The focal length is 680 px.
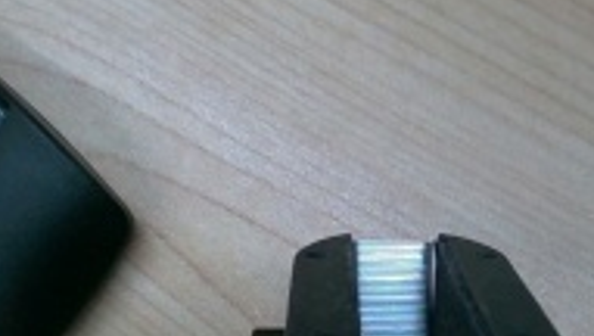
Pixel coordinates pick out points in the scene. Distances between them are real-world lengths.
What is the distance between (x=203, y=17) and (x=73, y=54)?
0.027 m

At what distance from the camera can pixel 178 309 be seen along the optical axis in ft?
0.411

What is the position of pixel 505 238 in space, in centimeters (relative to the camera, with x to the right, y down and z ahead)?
(3.9, 1.3, 12.4)

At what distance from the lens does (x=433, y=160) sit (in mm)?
130

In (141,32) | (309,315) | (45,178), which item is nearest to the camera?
(309,315)

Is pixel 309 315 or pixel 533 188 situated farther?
pixel 533 188

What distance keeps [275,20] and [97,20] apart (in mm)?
36

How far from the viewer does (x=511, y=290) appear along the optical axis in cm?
8.2

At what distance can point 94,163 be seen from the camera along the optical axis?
0.135 m

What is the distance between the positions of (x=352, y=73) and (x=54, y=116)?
0.197 feet

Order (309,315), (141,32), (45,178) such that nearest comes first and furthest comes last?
(309,315) < (45,178) < (141,32)

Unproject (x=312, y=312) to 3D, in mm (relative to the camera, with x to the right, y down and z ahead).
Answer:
(2, 18, 81)

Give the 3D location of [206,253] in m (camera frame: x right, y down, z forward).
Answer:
(-0.017, 0.016, 0.128)

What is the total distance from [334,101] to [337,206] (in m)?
0.021

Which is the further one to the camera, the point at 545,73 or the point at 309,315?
the point at 545,73

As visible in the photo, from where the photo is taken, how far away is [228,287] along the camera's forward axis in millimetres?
126

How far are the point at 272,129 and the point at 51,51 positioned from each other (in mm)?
48

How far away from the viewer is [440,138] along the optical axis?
131 millimetres

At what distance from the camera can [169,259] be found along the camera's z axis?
128 millimetres

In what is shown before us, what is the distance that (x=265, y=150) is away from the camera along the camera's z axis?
0.437 feet

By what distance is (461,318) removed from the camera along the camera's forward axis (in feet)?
0.268
